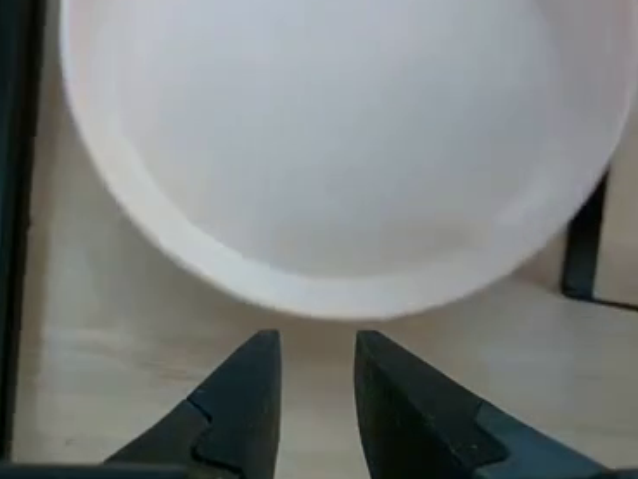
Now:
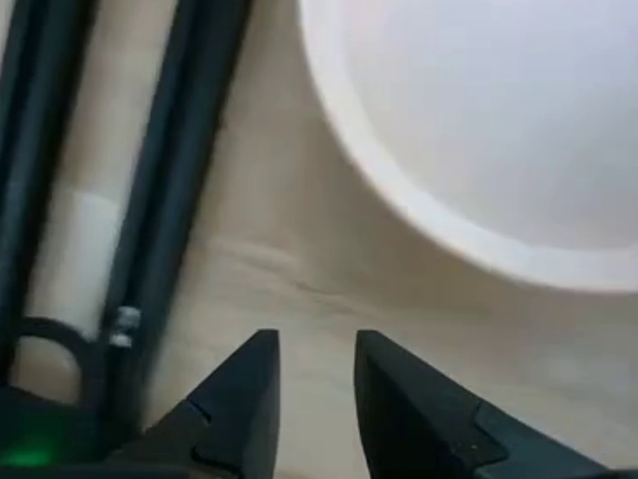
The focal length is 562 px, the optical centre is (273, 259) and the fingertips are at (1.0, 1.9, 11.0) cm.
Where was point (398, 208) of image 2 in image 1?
[201, 271]
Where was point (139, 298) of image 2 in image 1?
out of view
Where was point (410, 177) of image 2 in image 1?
[212, 240]
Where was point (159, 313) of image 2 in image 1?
out of view
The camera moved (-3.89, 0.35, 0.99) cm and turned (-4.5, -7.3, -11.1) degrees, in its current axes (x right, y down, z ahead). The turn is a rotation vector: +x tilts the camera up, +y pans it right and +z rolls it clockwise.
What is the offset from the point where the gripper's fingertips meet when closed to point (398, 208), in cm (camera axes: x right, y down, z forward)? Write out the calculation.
Match in image 1: (201, 271)
Lens distortion: small
Without the rotation = (201, 271) rotated by (4.5, 7.3, 11.1) degrees = (276, 220)
Parallax in x = 276 - 398 = -122 px
Pixels from centre = 276 - 273 = 3 px
Depth = (focal length × move right - pixels from centre × move ahead) / parallax = (562 × (-3.89) - 3 × 0.99) / (-122) = (-2186.18 - 2.97) / (-122) = -2189.15 / (-122) = 17.9 cm
Right of the camera = (x - centre x) × depth / focal length = (398 - 273) × 17.9 / 562 = 4.0 cm
Down from the camera = (y - centre y) × depth / focal length = (208 - 259) × 17.9 / 562 = -1.6 cm
From the fingertips = (right, down, depth) - fingertips = (4.0, -1.6, 17.9) - (1.0, 1.9, 11.0) = (3.0, -3.5, 6.9) cm
If I closed now, would that point be between the fingertips? no
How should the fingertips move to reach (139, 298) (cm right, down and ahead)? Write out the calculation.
Match in image 1: out of view, so can't triangulate
Estimated depth ≈ 19.2 cm
Right of the camera = (x - centre x) × depth / focal length = (139 - 273) × 19.2 / 562 = -4.6 cm
Down from the camera = (y - centre y) × depth / focal length = (298 - 259) × 19.2 / 562 = 1.3 cm
From the fingertips = (right, down, depth) - fingertips = (-4.6, 1.3, 19.2) - (1.0, 1.9, 11.0) = (-5.6, -0.6, 8.2) cm
If I closed now, would that point be between the fingertips? no
